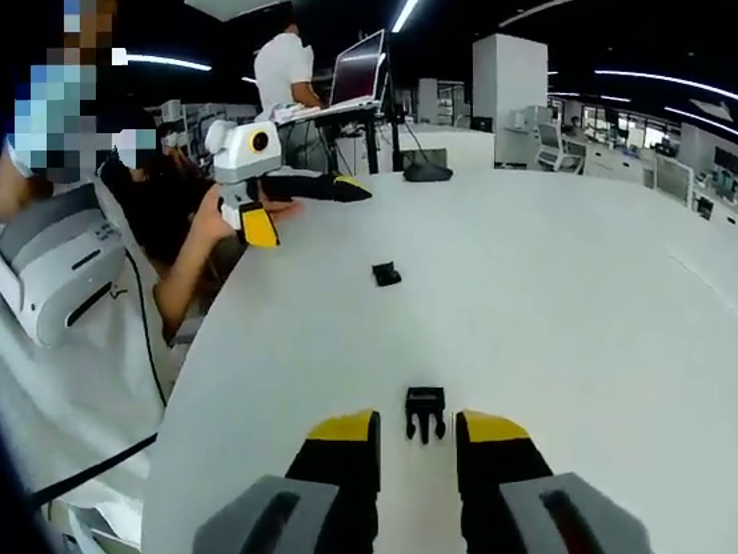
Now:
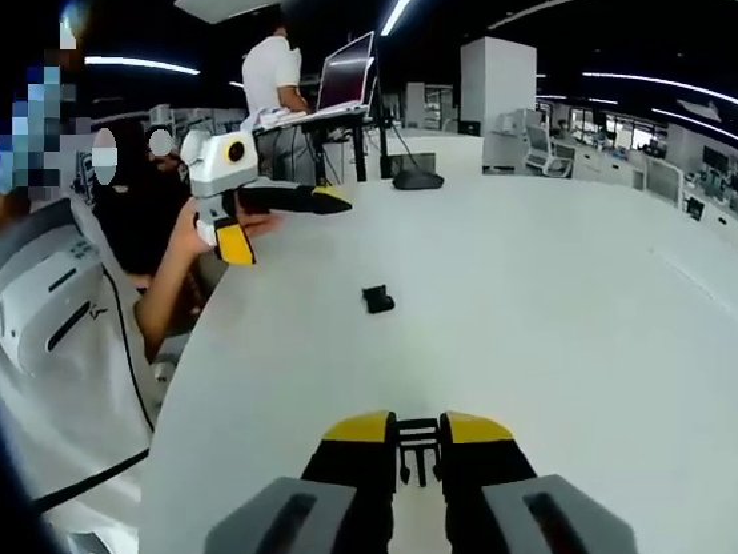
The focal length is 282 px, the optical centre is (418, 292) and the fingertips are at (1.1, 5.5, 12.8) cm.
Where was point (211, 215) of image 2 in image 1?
[235, 199]
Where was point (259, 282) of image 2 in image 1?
[278, 265]
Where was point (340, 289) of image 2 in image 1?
[355, 267]
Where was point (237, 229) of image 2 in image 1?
[262, 213]
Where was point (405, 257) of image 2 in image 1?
[416, 243]
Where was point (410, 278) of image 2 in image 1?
[419, 259]
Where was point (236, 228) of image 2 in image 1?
[260, 212]
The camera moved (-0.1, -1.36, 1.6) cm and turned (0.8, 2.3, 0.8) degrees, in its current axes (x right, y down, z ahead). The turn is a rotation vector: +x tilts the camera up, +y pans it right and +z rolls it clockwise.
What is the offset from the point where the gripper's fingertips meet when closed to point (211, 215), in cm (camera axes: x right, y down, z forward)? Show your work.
Same point in image 1: (235, 199)
Lens distortion: too large to triangulate
Depth by eye ≈ 20.9 cm
Right of the camera ≈ -19.9 cm
Down from the camera ≈ -7.4 cm
From the fingertips = (right, down, depth) - fingertips = (-19.9, -7.4, 20.9) - (1.1, 5.5, 12.8) = (-21.0, -12.9, 8.1) cm
Is that point where the fingertips would close? no
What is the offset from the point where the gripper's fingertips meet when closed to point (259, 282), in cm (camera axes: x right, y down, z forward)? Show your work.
Same point in image 1: (278, 265)
Lens distortion: too large to triangulate
Depth by eye ≈ 25.0 cm
Right of the camera ≈ -16.0 cm
Down from the camera ≈ -0.9 cm
From the fingertips = (right, down, depth) - fingertips = (-16.0, -0.9, 25.0) - (1.1, 5.5, 12.8) = (-17.1, -6.4, 12.2) cm
Is that point where the fingertips would close? no
